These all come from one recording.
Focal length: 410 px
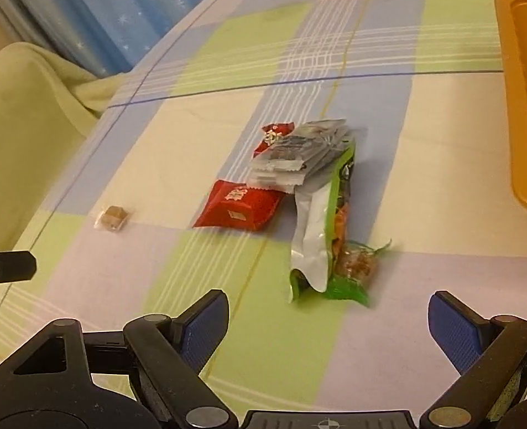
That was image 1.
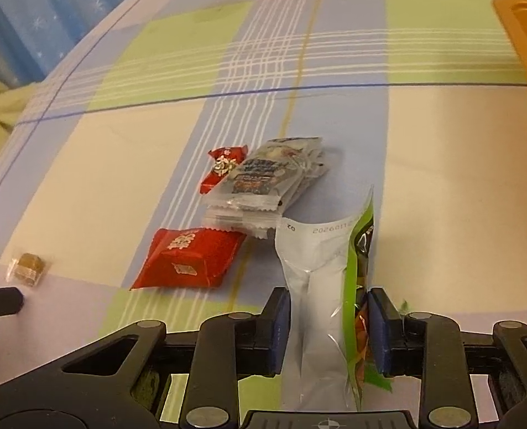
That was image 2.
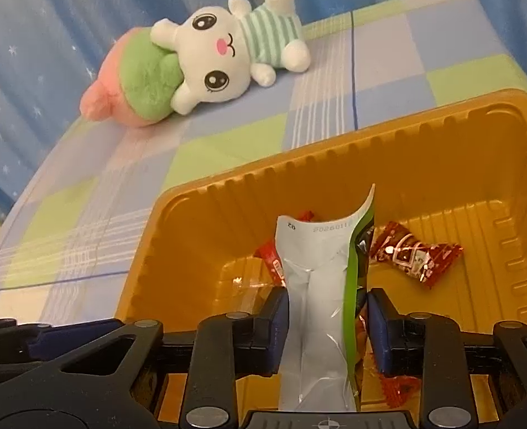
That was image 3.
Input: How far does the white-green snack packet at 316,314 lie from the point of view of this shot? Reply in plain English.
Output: From the viewpoint of this photo, the white-green snack packet at 316,314 is 0.134 m away.
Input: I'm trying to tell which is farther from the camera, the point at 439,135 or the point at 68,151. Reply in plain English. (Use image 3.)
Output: Between the point at 439,135 and the point at 68,151, the greater distance from the camera belongs to the point at 68,151.
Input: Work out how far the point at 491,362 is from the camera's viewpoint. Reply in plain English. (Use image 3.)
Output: From where the picture was taken, the point at 491,362 is about 0.079 m away.
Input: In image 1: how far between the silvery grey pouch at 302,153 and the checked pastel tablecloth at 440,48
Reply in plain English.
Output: The distance of the silvery grey pouch at 302,153 from the checked pastel tablecloth at 440,48 is about 0.187 m.
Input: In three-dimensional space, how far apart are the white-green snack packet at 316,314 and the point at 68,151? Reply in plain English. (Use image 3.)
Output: The estimated distance from the point at 68,151 to the white-green snack packet at 316,314 is 0.721 m.
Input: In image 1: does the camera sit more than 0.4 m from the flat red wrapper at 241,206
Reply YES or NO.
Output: NO
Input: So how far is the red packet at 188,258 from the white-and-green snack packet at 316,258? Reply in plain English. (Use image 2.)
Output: The Euclidean distance from the red packet at 188,258 to the white-and-green snack packet at 316,258 measures 0.088 m.
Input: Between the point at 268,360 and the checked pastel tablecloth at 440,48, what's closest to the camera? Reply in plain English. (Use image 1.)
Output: For the point at 268,360 versus the checked pastel tablecloth at 440,48, closer to the camera is the point at 268,360.
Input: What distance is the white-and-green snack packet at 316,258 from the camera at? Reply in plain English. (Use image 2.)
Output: The range from the camera to the white-and-green snack packet at 316,258 is 0.143 m.
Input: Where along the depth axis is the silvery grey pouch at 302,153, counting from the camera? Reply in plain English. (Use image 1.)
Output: The distance between the lens and the silvery grey pouch at 302,153 is 0.268 m.
